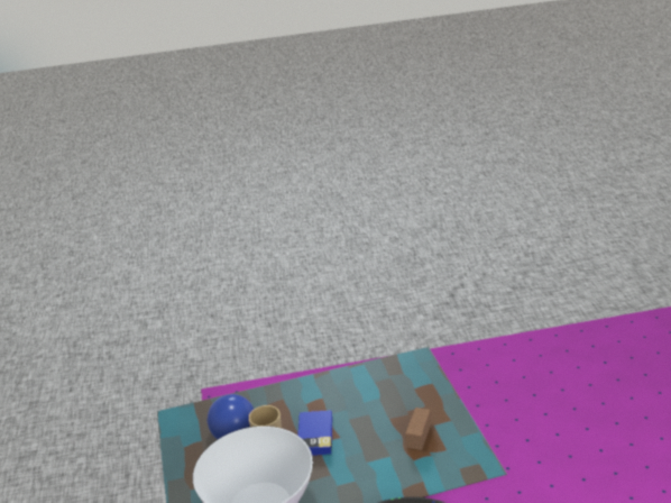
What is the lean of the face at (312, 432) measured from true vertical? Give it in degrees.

90

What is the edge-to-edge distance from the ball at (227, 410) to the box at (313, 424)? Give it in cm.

6.0

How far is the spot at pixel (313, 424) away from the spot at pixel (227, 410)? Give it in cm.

12.3

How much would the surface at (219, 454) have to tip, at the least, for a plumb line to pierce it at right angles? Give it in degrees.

69

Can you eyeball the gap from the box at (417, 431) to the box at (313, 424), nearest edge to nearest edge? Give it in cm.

10.1

